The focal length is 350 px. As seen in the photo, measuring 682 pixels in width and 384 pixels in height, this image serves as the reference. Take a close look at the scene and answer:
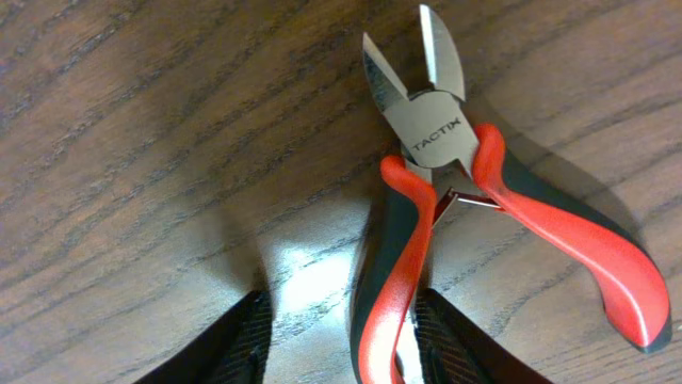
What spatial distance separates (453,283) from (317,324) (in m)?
0.040

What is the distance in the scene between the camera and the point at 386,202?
8.2 centimetres

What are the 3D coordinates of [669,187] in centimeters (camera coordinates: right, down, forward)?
(8.2, -0.1, 8.4)

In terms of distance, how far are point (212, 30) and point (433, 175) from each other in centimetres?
5.6

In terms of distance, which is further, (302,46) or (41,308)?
(41,308)

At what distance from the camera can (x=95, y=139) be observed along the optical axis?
0.077m

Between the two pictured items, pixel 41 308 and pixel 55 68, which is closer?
pixel 55 68

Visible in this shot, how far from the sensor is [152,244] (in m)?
0.088

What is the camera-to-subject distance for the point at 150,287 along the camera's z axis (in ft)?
0.306

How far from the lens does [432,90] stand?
0.223ft

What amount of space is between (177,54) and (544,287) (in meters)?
0.109

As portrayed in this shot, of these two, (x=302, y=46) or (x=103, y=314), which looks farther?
(x=103, y=314)

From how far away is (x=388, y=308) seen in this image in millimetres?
81

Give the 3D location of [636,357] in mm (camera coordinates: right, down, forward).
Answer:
(94, 53, 108)

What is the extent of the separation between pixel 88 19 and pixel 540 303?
12.9cm

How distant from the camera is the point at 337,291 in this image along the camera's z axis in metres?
0.095

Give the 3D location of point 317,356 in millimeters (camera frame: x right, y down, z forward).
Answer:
(-6, 51, 105)

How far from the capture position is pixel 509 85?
7.4cm

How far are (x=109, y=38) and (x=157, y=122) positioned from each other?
1.8 centimetres

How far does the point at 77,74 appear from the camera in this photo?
0.071m
